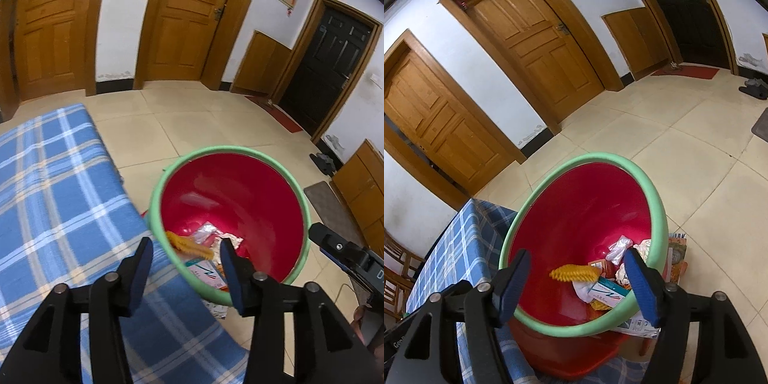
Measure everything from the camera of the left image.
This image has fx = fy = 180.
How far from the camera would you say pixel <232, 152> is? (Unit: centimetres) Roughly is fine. 30
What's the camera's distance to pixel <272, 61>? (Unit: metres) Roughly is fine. 1.70
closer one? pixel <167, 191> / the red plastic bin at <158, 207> red plastic bin at <158, 207>
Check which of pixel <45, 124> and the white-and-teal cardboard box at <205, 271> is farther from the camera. white-and-teal cardboard box at <205, 271>
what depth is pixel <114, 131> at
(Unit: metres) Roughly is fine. 1.07
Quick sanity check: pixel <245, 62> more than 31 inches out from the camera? Yes
